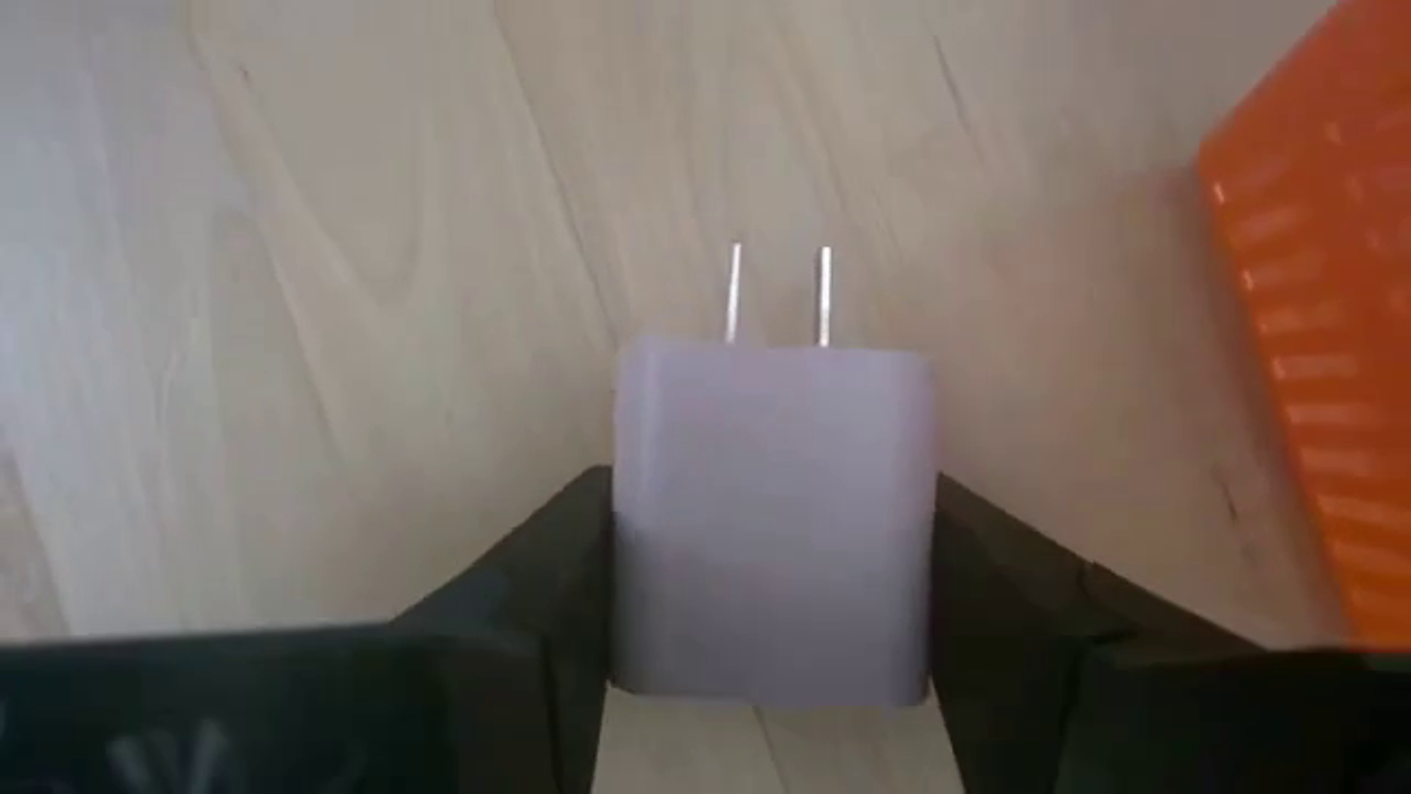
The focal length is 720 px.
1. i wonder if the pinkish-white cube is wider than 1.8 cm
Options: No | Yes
Yes
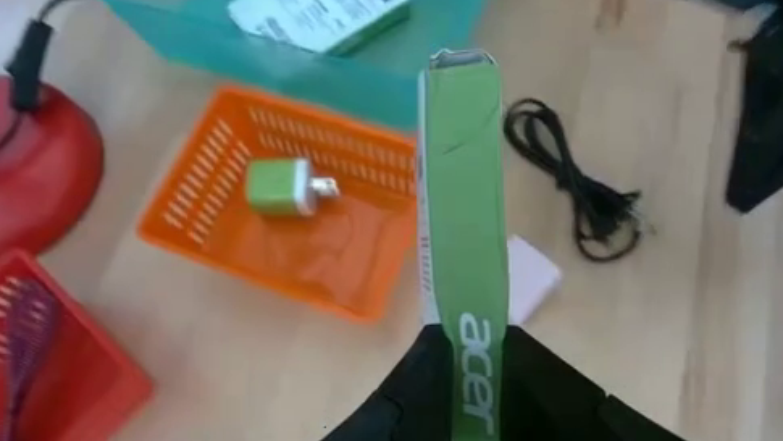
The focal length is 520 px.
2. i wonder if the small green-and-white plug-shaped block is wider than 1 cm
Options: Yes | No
Yes
